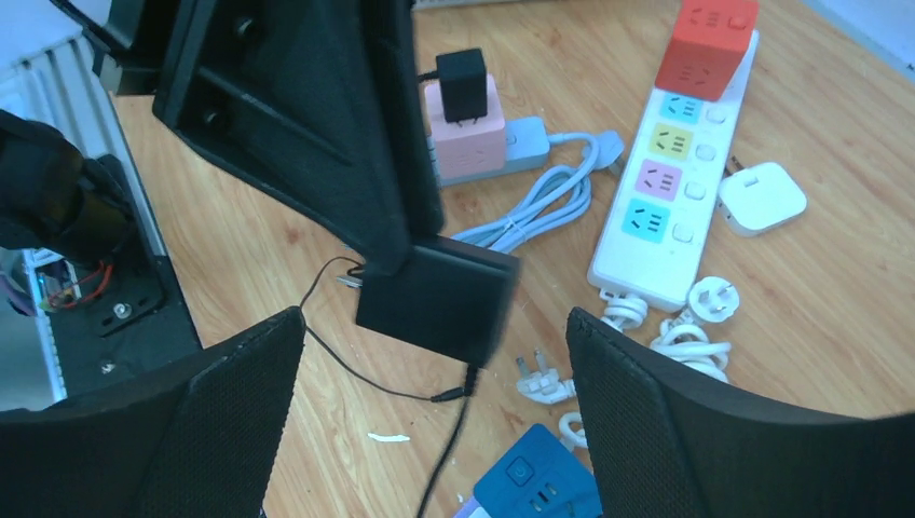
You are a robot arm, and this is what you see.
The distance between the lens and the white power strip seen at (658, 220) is 38.6 cm.
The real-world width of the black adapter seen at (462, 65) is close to 3.3 cm.
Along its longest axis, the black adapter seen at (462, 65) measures 5.1 cm.
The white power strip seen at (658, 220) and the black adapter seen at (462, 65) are 20.4 cm apart.
